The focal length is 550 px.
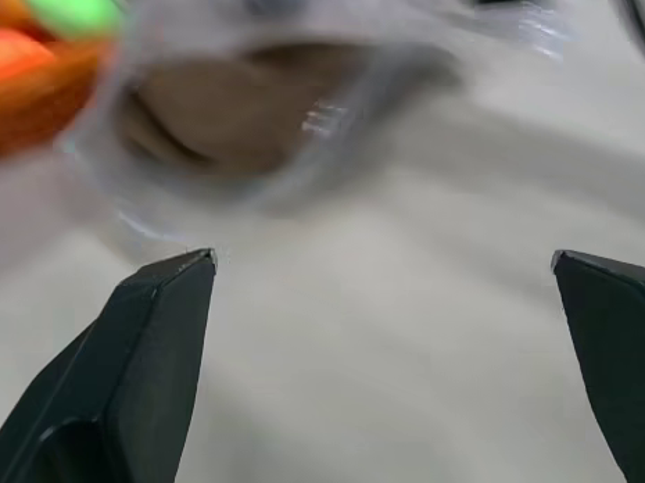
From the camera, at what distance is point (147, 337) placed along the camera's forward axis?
0.225ft

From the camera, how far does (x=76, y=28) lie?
40.7 cm

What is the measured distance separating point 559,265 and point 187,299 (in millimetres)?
69

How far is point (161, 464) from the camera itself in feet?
0.24

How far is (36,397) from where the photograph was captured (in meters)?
0.06

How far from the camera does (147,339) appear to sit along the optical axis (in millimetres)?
69

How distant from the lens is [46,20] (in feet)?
1.36

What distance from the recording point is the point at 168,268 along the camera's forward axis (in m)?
0.09

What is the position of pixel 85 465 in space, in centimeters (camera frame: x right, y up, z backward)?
(-2.6, -2.5, -6.1)

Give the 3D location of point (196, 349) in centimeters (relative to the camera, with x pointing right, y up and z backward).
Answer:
(-2.1, -1.8, -9.1)

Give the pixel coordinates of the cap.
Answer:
[236, 104]

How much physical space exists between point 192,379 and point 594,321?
0.215ft

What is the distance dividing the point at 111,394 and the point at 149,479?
0.01 m

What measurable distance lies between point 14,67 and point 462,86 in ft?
1.03

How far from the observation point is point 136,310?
72 mm
